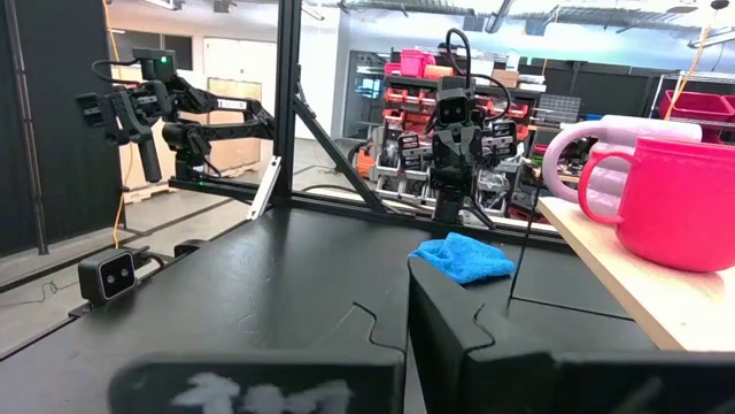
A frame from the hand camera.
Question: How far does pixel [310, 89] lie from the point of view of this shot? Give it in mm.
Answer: 4821

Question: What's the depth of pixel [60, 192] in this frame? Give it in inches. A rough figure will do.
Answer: 83

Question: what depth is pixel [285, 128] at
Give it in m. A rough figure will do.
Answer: 0.77

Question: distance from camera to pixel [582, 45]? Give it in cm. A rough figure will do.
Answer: 404

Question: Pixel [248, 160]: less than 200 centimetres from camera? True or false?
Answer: False

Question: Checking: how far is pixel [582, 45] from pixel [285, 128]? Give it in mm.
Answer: 4441

